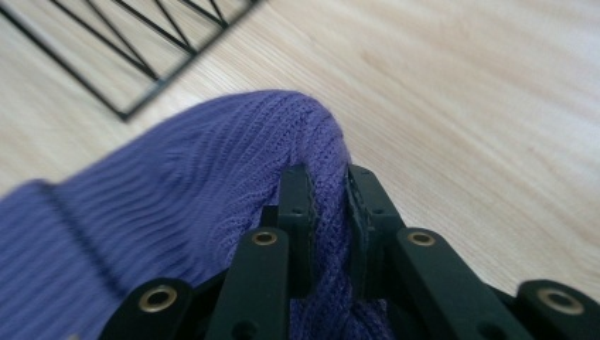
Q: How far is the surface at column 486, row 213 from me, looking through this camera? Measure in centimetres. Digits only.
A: 16.8
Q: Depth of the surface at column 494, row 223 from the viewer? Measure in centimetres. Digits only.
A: 16.6
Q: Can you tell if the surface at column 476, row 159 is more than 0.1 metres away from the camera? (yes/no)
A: Yes.
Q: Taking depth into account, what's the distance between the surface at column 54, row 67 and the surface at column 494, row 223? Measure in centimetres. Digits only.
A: 30.2
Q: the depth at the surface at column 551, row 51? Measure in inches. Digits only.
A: 8.1
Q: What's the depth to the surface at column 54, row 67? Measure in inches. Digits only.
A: 8.5
